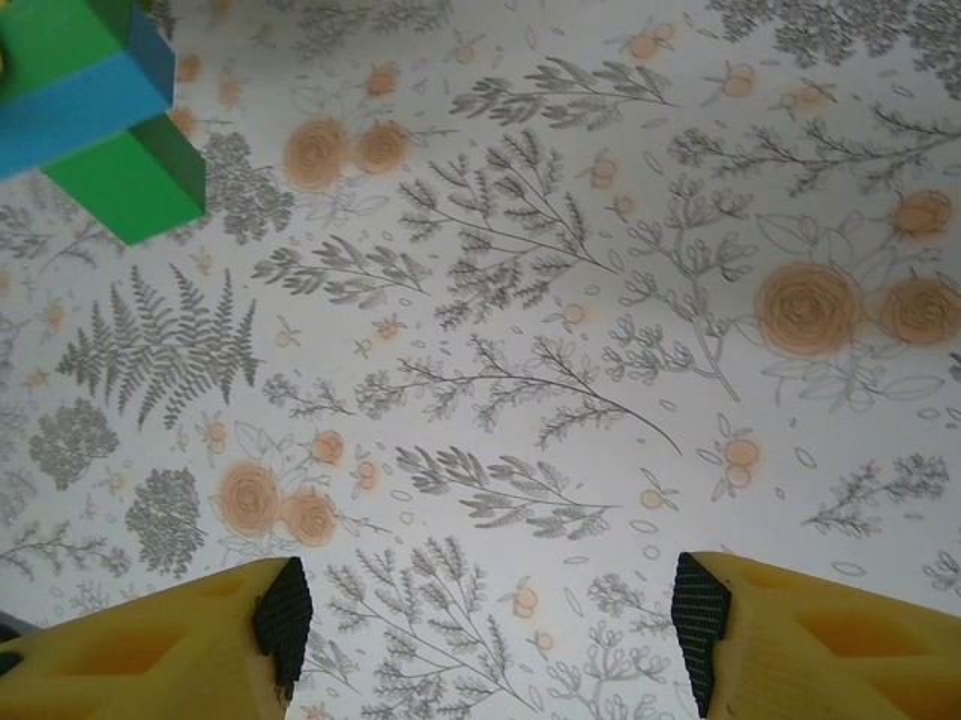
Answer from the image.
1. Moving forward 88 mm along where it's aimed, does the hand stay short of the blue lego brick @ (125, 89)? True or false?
True.
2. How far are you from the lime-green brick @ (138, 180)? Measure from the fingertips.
Distance is 178 mm.
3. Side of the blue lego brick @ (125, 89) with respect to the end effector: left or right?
Left.
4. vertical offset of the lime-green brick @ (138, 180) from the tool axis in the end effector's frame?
It's 44 mm up.
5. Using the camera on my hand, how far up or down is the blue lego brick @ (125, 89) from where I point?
72 mm up relative to the gripper axis.
